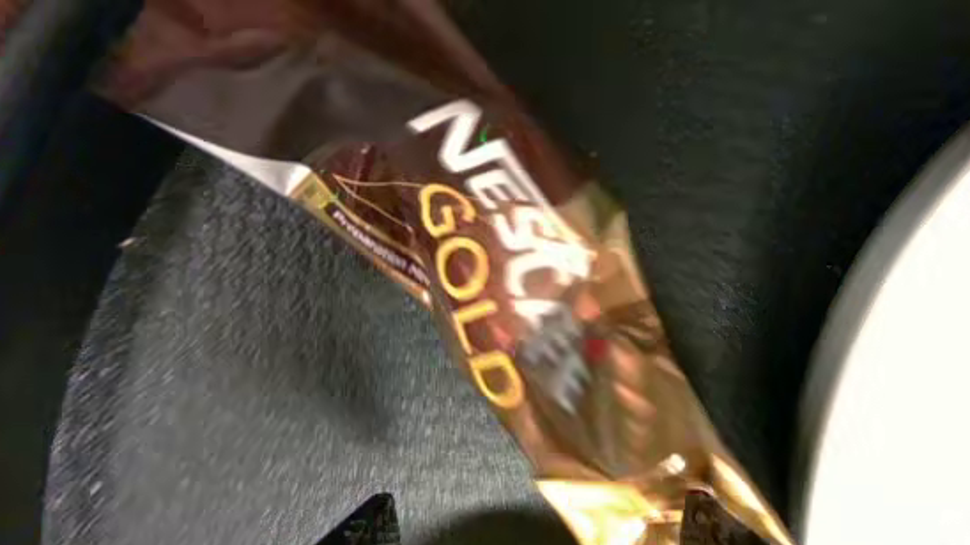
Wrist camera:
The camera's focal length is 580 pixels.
viewer distance to the white plate at (935, 407): 125mm
the white plate at (935, 407) lateral side: right
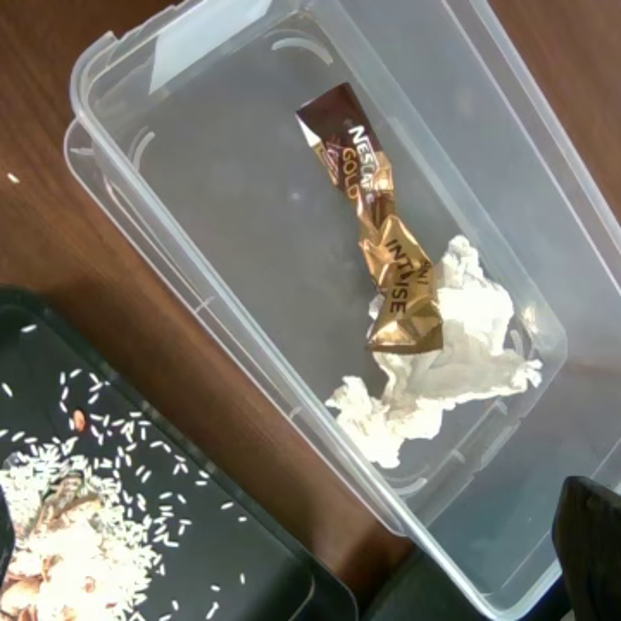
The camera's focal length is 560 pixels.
viewer distance to the white napkin at (451, 352): 341mm
the gold-brown wrapper at (376, 233) lateral side: right
